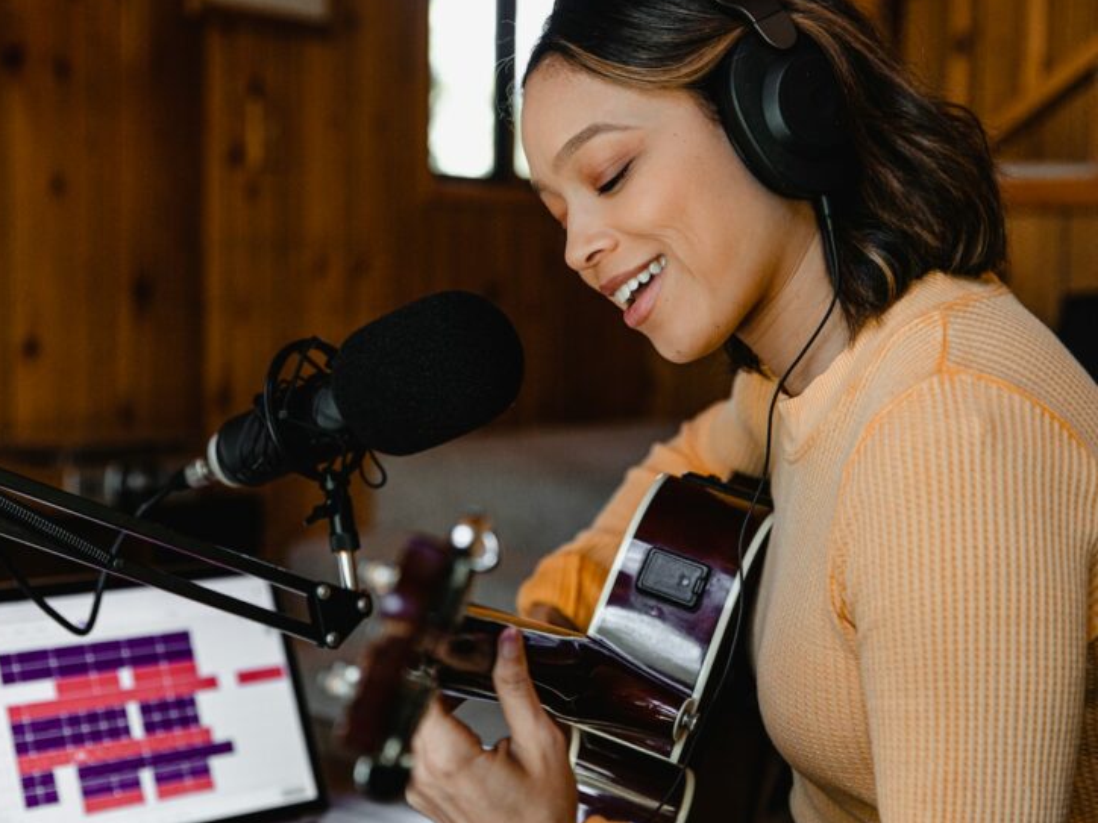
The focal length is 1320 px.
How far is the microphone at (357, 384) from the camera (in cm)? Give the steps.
Opposite edges: (184, 470), (524, 353)
Physical span across the view ~ 22.5 cm
Span in the image = sqrt((524 - 184)**2 + (470 - 353)**2) = 360 px
Distance from the camera = focal length * physical span / span in the image = 1320 * 22.5 / 360 = 82.5 cm
